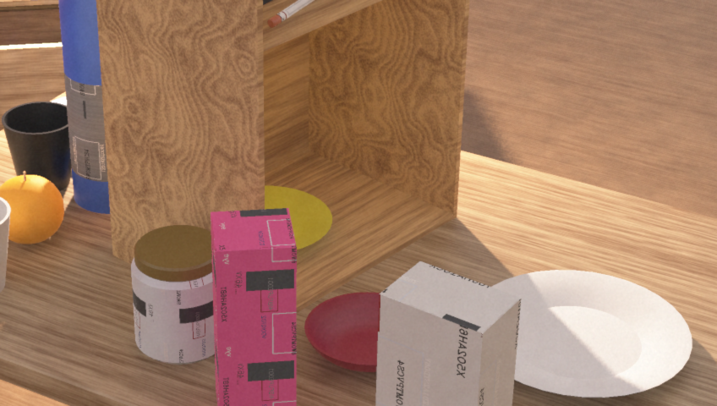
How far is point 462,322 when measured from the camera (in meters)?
1.264

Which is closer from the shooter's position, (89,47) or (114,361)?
(114,361)

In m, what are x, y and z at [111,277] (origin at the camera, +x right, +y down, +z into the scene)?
(-0.253, 0.076, 1.622)

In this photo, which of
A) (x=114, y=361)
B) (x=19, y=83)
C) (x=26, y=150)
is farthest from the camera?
(x=19, y=83)

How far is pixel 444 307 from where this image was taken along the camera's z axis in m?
1.282

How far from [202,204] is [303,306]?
0.150m

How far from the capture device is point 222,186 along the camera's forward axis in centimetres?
149.3

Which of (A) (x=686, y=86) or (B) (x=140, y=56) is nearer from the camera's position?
(B) (x=140, y=56)

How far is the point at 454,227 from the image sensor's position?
5.655 feet

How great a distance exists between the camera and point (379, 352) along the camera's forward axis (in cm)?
132.6

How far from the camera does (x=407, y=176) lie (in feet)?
5.776

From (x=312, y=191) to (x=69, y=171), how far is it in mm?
273

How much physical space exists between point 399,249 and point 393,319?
0.379 meters

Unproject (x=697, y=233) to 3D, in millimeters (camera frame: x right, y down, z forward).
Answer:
(369, 34, 1722)

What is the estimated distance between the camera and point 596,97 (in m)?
3.438

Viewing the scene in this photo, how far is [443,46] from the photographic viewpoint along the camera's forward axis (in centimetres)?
165.4

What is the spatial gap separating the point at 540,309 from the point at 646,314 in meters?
0.104

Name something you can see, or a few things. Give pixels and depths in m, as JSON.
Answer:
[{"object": "cup", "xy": [40, 140], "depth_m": 1.721}, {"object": "jar", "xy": [174, 294], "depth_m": 1.446}]
